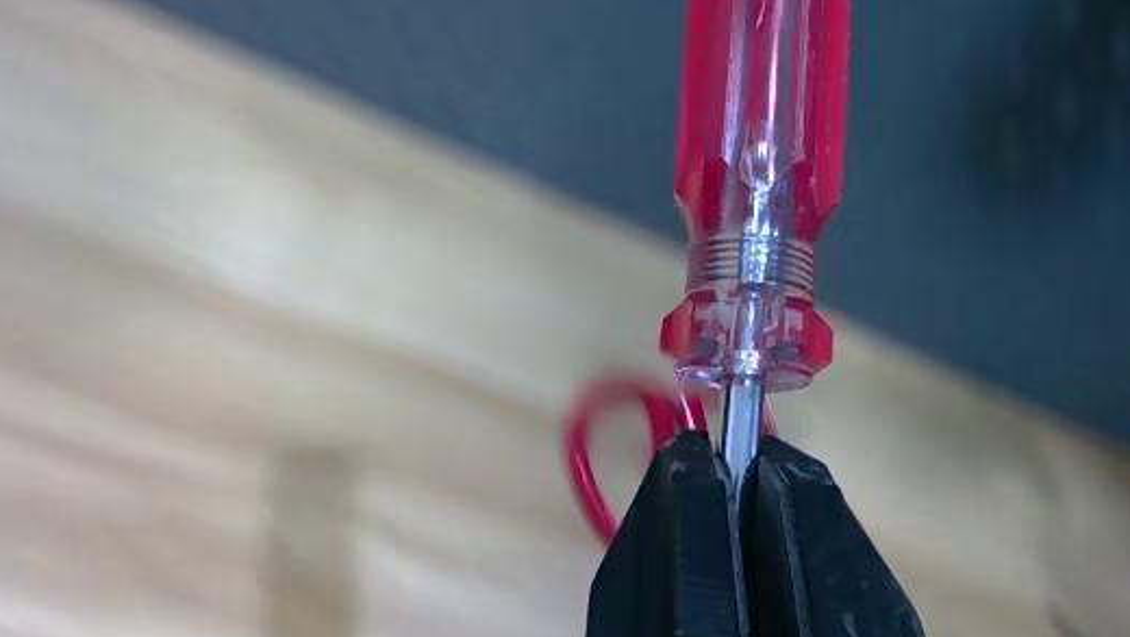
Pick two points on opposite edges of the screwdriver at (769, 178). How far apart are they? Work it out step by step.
True size ≈ 2.3 cm
Endpoints: (676, 173), (841, 182)
Size in the image = √((841 - 676)² + (182 - 173)²) = 165 px
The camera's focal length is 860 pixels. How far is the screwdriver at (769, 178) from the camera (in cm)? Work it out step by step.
Depth = focal length × true size / size in the image = 860 × 2.3 / 165 = 12.0 cm
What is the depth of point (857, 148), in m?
0.325
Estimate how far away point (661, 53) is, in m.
0.301
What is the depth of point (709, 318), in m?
0.118
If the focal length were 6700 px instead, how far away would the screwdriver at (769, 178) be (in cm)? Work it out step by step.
Depth = focal length × true size / size in the image = 6700 × 2.3 / 165 = 93.4 cm
